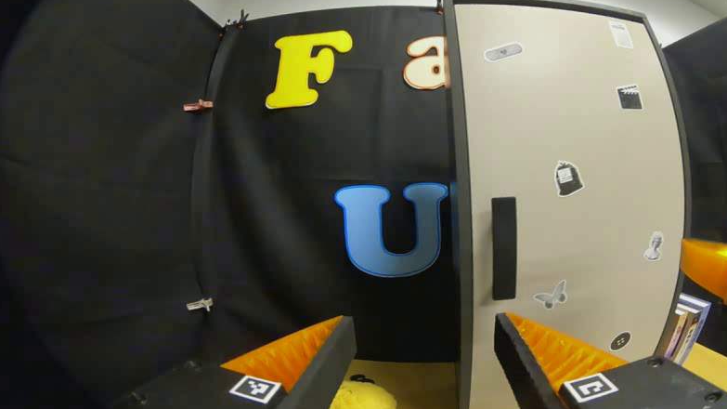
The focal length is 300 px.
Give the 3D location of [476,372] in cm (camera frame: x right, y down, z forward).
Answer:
(15.5, 30.0, 36.7)

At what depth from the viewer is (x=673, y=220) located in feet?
0.85

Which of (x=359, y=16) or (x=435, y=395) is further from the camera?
(x=359, y=16)

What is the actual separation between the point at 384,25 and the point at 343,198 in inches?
26.02

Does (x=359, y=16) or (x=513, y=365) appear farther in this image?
(x=359, y=16)

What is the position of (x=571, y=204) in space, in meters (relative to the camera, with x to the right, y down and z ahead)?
(0.264, 0.005, 0.314)

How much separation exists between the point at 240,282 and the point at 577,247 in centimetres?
92.6

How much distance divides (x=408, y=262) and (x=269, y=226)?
42.7 cm

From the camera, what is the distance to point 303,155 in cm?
85.4

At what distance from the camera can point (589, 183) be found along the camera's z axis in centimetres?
30.4

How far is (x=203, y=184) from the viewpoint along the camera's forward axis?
0.86 meters

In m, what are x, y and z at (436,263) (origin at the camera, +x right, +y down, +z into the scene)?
(0.199, 0.191, 0.800)

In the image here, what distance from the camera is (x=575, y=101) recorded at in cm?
30.2

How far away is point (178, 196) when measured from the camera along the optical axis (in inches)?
31.17

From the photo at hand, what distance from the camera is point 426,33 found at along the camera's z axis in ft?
2.66

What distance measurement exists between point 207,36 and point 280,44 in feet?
1.01

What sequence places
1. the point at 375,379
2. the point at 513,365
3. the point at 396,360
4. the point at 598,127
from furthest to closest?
the point at 396,360 > the point at 375,379 > the point at 598,127 > the point at 513,365

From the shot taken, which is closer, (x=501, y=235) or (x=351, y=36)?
(x=501, y=235)

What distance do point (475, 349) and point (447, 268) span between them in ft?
1.44

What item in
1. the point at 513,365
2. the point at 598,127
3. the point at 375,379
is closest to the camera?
the point at 513,365

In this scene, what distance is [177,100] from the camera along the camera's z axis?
2.480ft

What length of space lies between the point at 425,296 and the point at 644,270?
1.979ft

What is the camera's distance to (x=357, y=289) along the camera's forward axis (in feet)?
2.77
